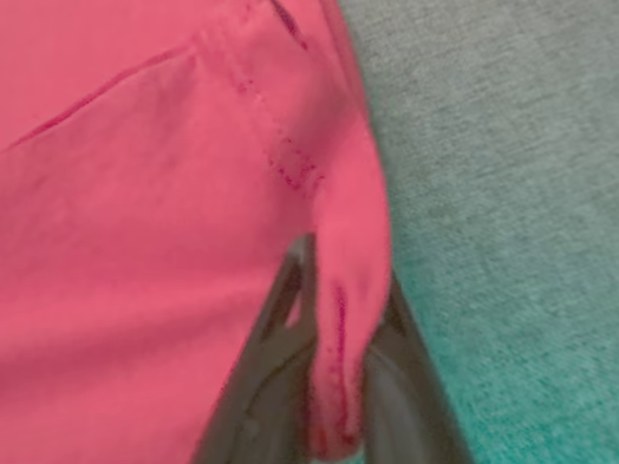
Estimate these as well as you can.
Pixel (606, 227): less than 6 inches from camera? (yes/no)
Yes

What's the depth to pixel (441, 98)?
About 4.9 inches

What's the depth to pixel (514, 171)?
About 4.5 inches

What's the distance to pixel (525, 360) from the camera position?
About 4.1 inches

camera to pixel (516, 317) distance pls
About 4.2 inches

I'd like the distance from the camera to pixel (160, 357).
About 4.5 inches

depth of pixel (447, 301)
About 4.4 inches

Distance between pixel (447, 301) and pixel (160, 357) please
About 2.2 inches

